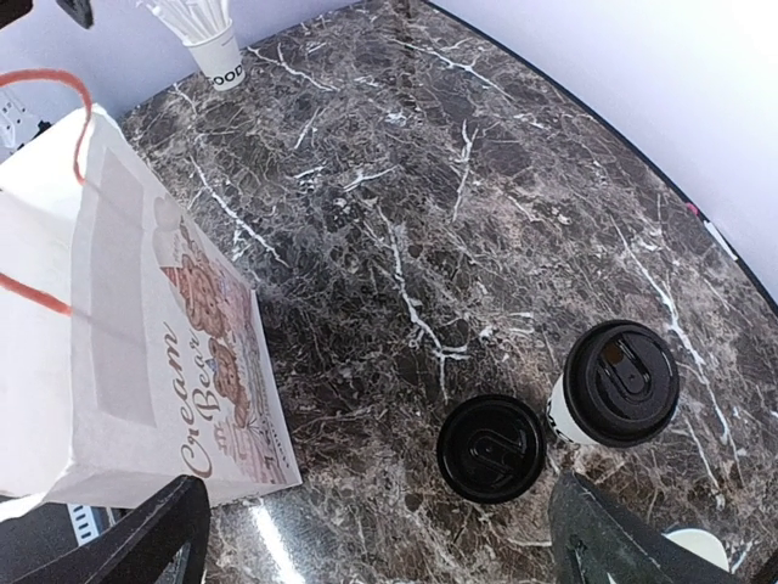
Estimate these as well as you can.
**Question:** sideways offset the black round lid at (490, 438) vs gripper
Use mm. Digits only. Count right as positive.
**Answer:** 92

**Question:** Find the distance between the black round lid at (490, 438) and the camera. Use mm. Digits only.
**Answer:** 322

